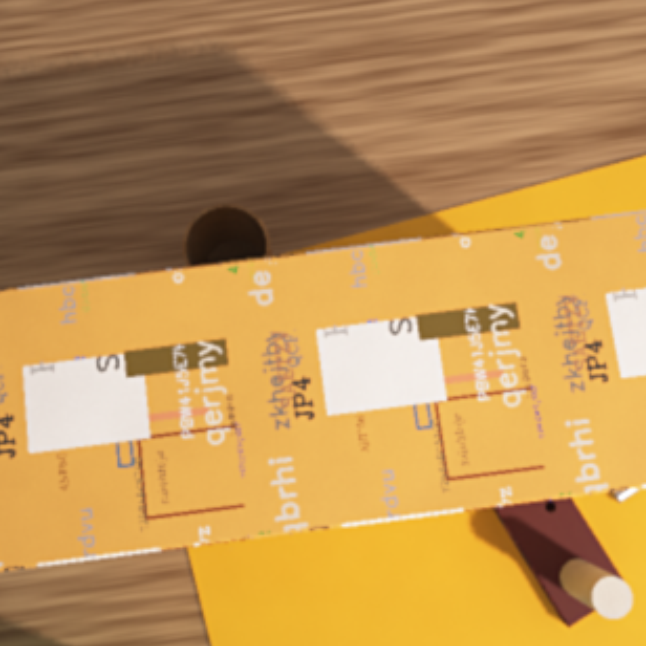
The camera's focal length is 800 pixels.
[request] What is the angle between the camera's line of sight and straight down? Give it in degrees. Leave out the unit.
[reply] 7
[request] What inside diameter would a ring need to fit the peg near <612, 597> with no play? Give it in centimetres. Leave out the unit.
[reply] 1.6
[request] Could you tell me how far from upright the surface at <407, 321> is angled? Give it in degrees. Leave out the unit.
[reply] 90
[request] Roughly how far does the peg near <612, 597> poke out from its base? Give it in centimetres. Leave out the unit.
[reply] 4.0
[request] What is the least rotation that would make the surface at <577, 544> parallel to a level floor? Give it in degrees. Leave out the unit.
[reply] 0
